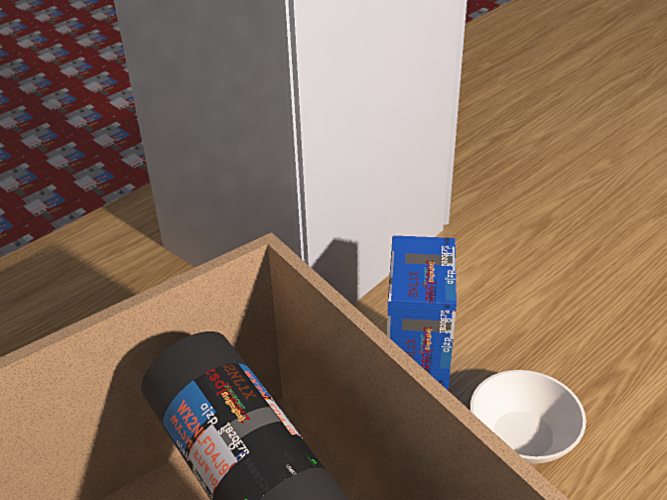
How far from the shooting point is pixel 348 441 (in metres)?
0.81

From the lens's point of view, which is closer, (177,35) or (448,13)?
(177,35)

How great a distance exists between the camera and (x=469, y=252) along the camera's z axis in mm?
1098

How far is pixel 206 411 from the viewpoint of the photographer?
665mm

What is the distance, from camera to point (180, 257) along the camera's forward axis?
1103mm

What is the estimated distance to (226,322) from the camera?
31.34 inches

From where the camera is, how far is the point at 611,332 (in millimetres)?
981

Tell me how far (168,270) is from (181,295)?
35.4 centimetres

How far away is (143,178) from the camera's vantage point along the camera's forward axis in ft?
7.61

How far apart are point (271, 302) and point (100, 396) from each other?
18.4cm

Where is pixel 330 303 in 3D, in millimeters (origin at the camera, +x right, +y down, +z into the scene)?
(-3, 45, 715)

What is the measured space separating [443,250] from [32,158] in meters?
1.88

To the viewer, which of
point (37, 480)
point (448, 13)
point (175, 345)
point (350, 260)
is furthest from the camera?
point (350, 260)

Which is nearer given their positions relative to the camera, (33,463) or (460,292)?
(33,463)

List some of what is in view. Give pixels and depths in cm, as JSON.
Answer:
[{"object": "bowl", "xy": [530, 414], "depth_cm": 88.7}, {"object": "box", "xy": [423, 302], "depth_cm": 77.8}]

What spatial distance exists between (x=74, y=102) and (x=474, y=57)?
62.03 inches

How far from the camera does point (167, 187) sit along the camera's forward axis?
1.03 meters

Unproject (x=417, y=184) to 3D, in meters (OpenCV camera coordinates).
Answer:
(0.102, -0.081, 1.026)
